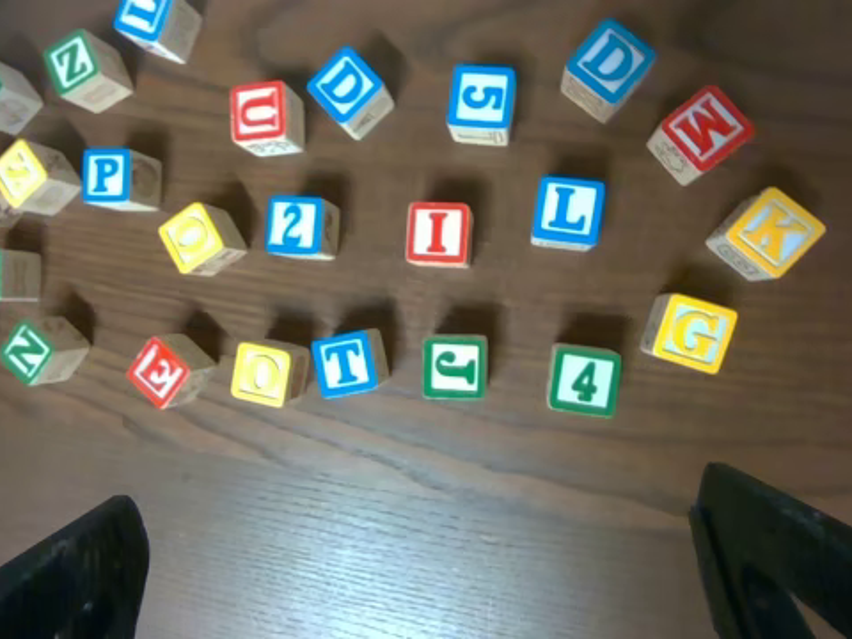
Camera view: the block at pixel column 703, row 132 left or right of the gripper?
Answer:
Right.
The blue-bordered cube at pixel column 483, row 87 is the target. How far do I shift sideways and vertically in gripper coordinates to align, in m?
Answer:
0.039 m right, then 0.056 m up.
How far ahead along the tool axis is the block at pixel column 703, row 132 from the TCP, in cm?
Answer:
Approximately 20.0 cm.
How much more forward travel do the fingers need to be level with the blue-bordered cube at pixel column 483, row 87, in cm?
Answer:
Approximately 22.8 cm.
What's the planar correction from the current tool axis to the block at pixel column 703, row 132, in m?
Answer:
0.136 m right, then 0.040 m up.
